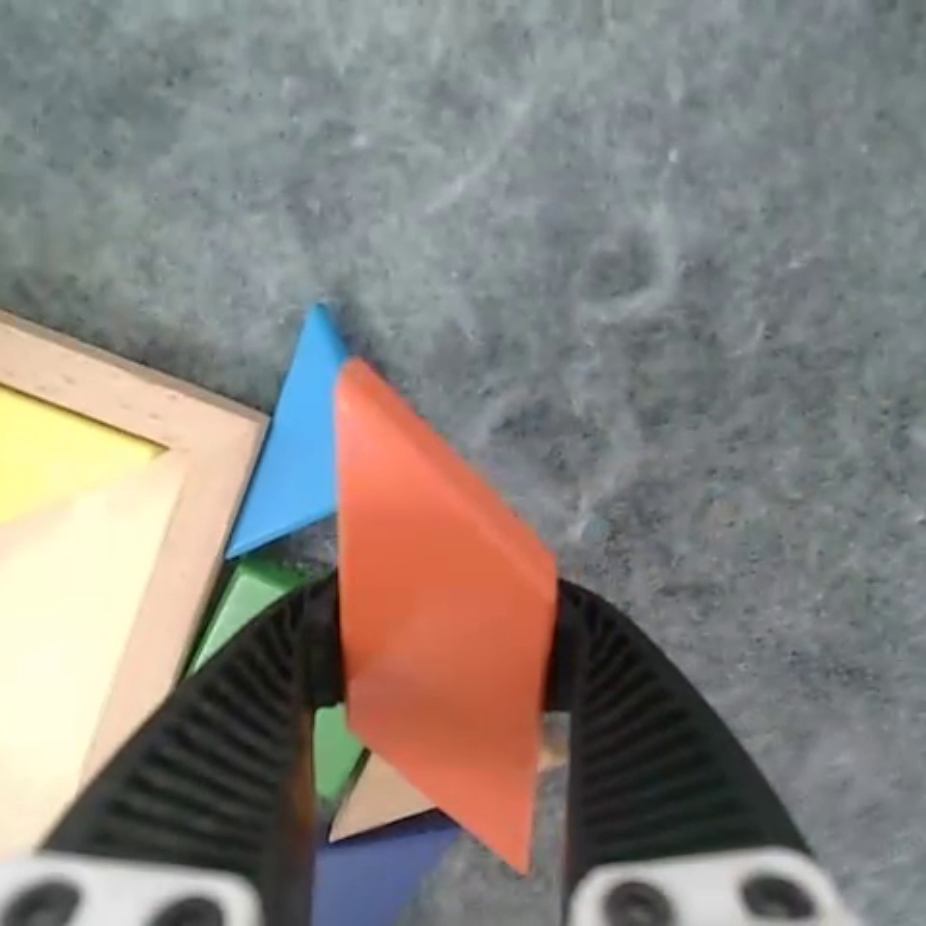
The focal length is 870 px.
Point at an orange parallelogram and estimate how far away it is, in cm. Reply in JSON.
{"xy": [431, 521], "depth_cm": 10.6}
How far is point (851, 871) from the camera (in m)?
0.181
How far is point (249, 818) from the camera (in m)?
0.084
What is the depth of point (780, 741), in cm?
17.4
